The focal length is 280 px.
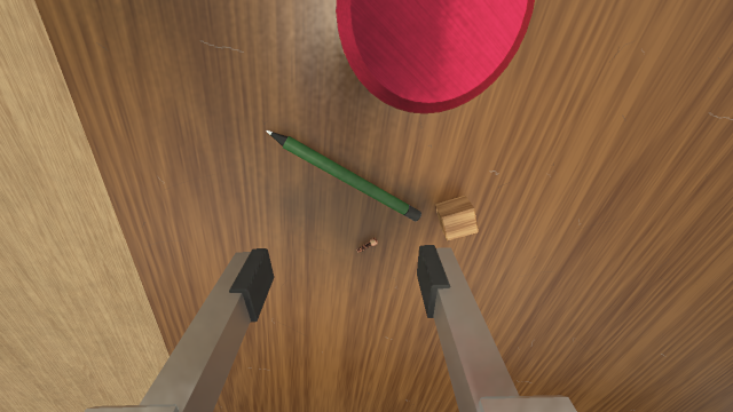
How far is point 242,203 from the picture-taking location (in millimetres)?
250

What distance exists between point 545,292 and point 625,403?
0.337 meters

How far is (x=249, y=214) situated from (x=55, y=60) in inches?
39.83

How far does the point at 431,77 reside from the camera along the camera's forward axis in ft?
0.258

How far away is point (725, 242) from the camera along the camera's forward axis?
28.5cm

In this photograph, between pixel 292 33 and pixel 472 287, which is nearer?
pixel 292 33

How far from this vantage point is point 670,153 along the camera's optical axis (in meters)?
0.235

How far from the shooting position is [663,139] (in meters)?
0.228

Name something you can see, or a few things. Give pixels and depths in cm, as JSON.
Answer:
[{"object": "bolt", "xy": [368, 245], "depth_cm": 26.9}, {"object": "can", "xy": [431, 47], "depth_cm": 7.5}, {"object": "pen", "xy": [345, 175], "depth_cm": 22.7}, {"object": "block", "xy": [457, 218], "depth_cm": 23.3}]

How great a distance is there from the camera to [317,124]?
21.6 centimetres

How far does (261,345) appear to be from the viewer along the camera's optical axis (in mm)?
353

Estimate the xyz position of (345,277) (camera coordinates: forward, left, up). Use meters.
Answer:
(0.298, 0.023, -0.077)

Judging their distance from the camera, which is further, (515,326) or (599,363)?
(599,363)

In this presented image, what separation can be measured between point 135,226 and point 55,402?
8.084ft

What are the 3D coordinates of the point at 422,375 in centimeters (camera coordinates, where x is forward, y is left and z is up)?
(39.6, -7.9, -24.3)

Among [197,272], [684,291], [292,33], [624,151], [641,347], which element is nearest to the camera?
[292,33]

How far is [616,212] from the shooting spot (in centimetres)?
26.3

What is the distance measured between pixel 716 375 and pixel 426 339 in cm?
45.7
